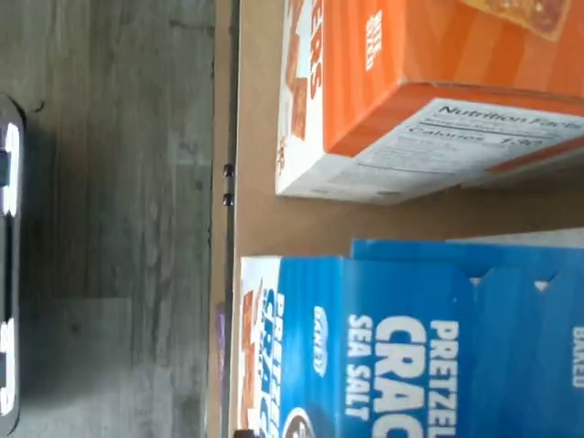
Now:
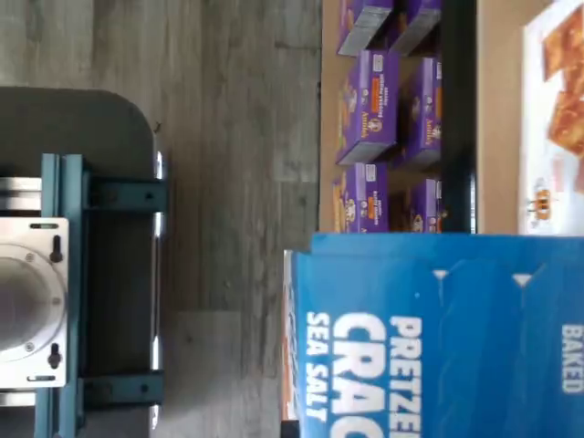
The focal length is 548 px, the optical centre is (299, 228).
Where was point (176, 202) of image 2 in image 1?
[61, 183]
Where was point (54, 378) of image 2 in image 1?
out of view
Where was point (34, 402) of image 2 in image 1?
out of view
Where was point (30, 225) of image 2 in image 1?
out of view
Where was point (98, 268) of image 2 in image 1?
out of view
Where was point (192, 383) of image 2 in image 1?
[77, 373]
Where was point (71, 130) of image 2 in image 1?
out of view
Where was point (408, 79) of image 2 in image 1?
hidden
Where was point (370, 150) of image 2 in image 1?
hidden
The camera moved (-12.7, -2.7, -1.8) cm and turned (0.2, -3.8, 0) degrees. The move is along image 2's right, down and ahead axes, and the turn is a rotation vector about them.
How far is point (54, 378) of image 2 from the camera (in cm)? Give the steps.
Same point in image 1: out of view, so can't triangulate
Depth by eye ≈ 60.5 cm
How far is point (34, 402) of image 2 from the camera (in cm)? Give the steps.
Same point in image 1: out of view, so can't triangulate
Depth by eye ≈ 63.1 cm
